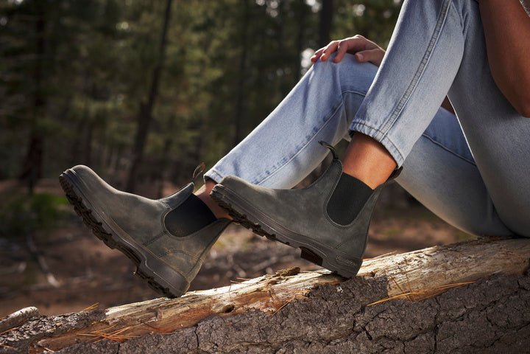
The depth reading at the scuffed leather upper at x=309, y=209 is 118.8cm.
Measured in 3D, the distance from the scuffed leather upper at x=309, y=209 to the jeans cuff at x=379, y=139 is 16.2cm.
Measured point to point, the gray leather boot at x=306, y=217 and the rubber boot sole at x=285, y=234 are 5.2cm apart.
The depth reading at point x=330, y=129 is 132.3cm.
